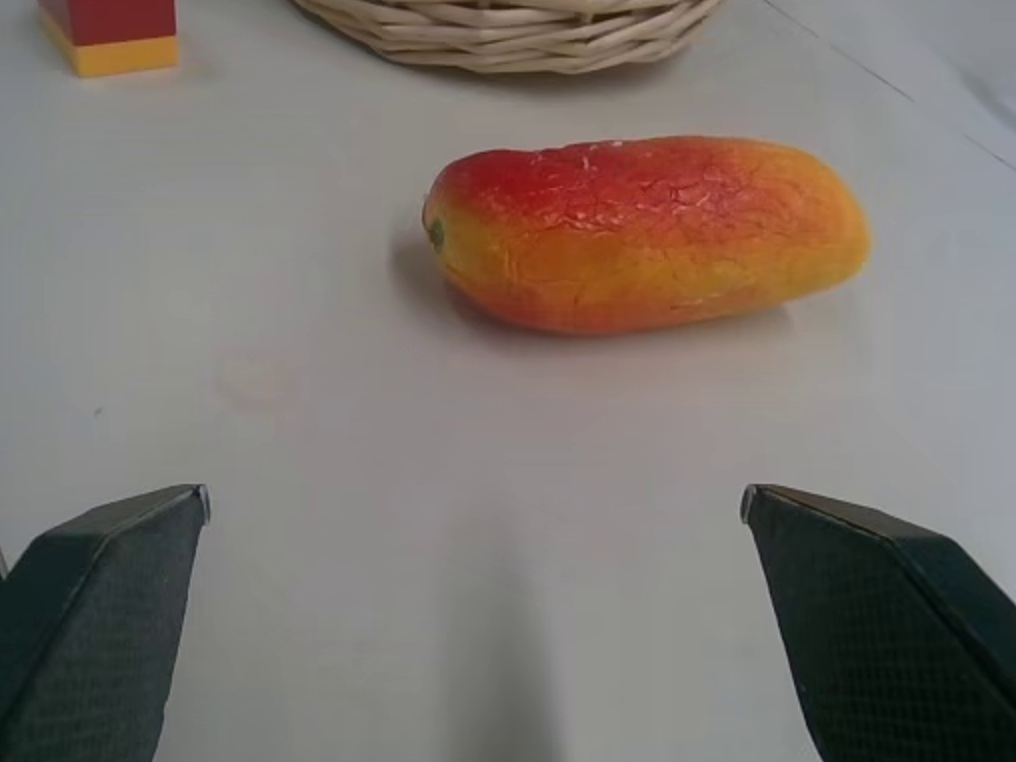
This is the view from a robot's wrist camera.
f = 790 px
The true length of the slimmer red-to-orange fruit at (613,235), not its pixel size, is 0.109 m.
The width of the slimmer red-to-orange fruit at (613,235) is 0.044 m.
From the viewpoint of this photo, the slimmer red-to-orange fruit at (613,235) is 0.177 m away.
